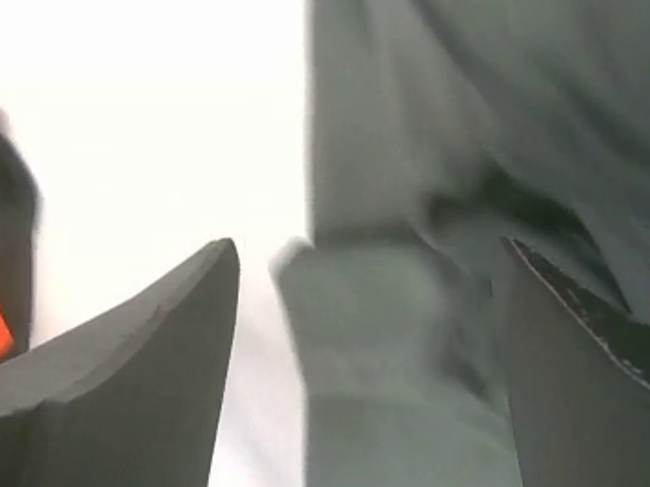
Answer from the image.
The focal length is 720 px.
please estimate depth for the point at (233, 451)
374 mm.
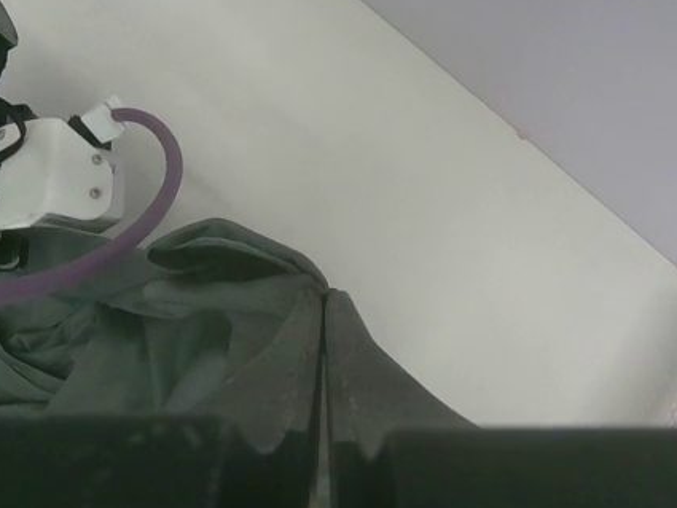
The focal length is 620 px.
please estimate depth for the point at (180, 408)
433 mm.
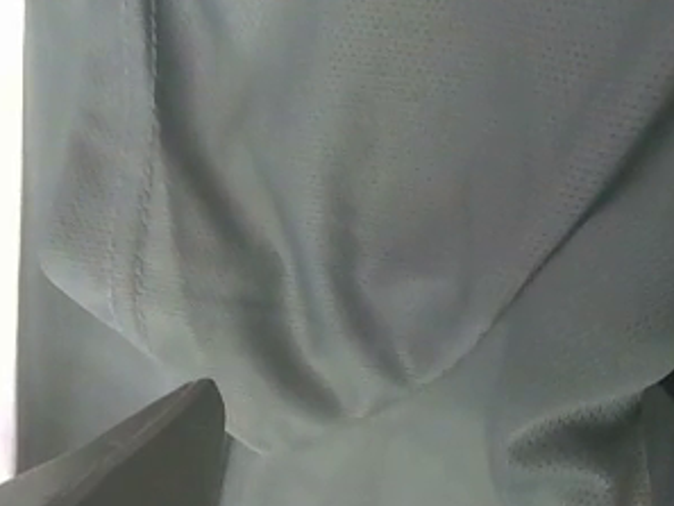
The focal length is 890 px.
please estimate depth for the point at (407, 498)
196 mm.
